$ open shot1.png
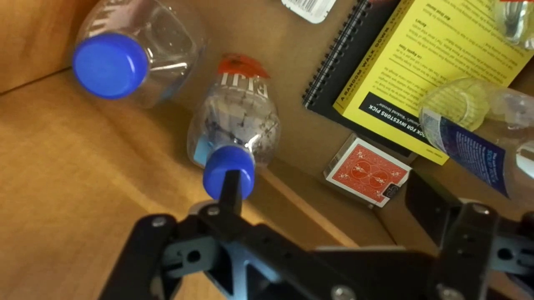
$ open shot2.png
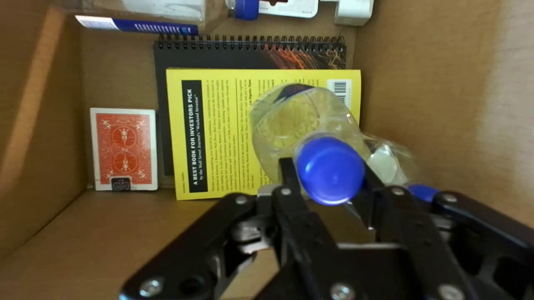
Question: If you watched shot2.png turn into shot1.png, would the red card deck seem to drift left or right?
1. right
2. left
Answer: 1

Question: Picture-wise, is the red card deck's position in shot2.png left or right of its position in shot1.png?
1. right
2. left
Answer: 2

